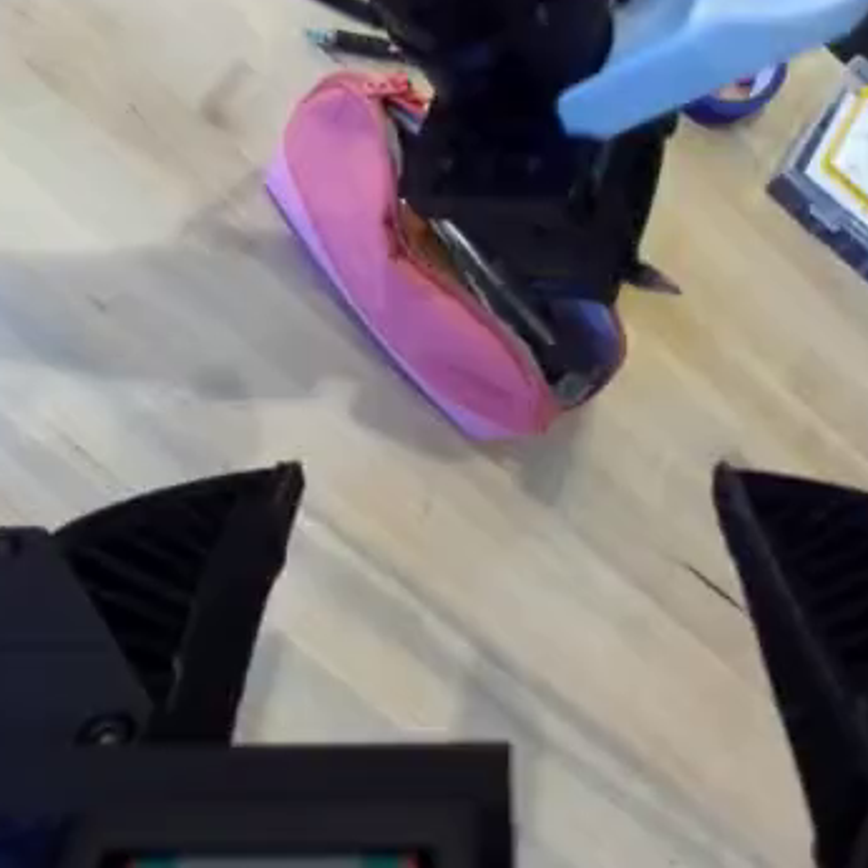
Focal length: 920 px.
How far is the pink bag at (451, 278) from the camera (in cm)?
50.4
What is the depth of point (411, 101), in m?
0.466
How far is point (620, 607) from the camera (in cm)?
54.3
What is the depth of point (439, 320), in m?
0.482
